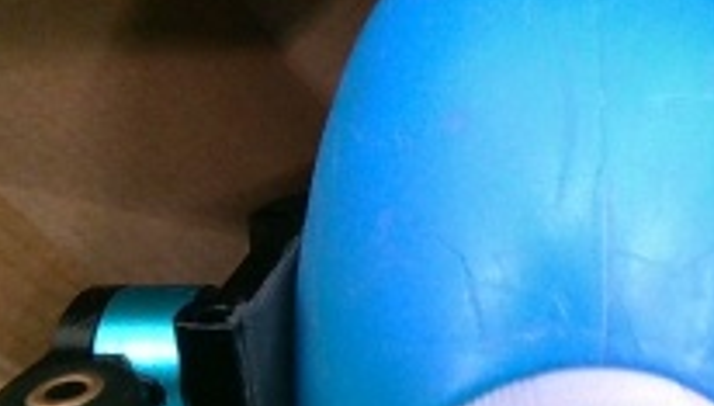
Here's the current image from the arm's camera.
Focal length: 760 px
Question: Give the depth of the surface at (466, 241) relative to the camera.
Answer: 0.072 m

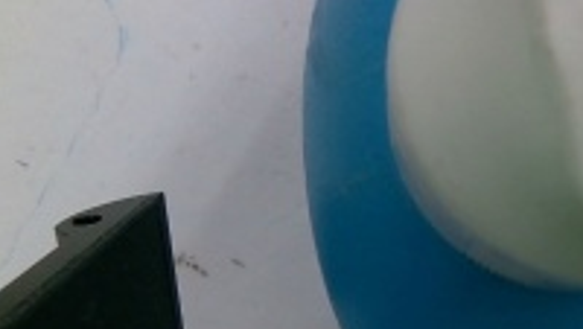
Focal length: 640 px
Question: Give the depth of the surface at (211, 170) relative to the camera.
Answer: 0.245 m

